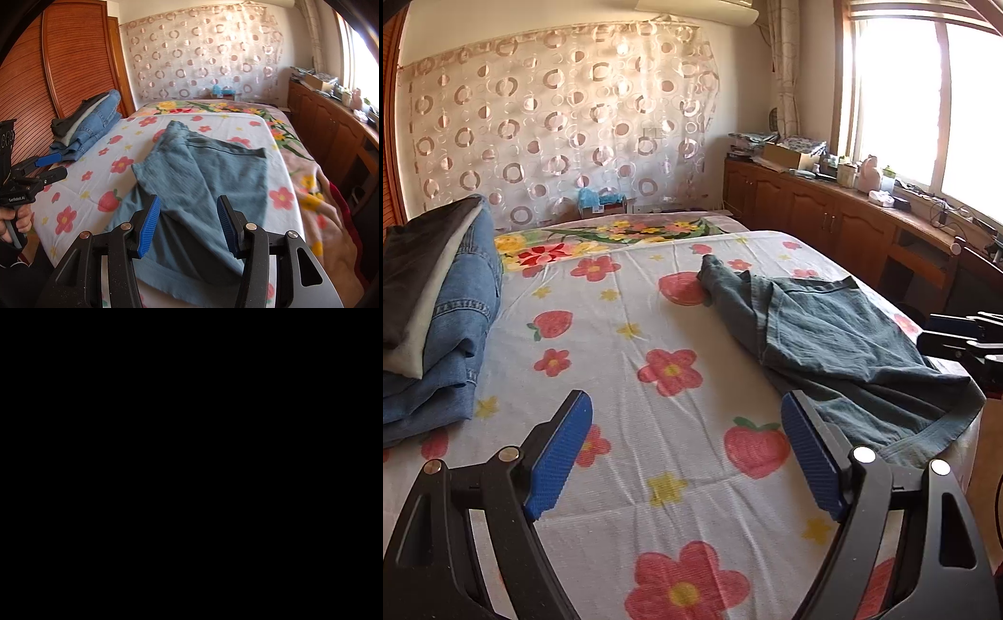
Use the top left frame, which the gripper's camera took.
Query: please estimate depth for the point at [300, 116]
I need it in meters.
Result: 1.388
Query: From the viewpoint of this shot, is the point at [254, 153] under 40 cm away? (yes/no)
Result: Yes
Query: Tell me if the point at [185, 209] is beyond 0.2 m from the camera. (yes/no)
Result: No
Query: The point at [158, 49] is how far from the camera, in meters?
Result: 1.707
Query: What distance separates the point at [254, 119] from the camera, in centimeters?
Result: 39.1
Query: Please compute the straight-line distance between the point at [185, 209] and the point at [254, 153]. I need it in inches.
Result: 6.0
